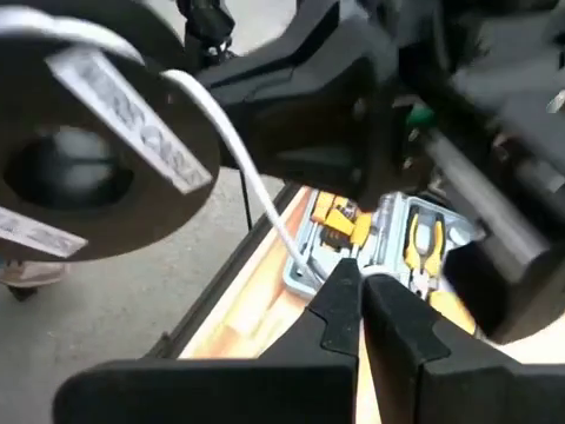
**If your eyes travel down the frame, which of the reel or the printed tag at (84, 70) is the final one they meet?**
the reel

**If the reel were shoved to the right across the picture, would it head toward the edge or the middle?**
the middle

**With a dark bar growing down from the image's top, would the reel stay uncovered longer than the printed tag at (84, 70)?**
yes

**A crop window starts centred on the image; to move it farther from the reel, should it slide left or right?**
right

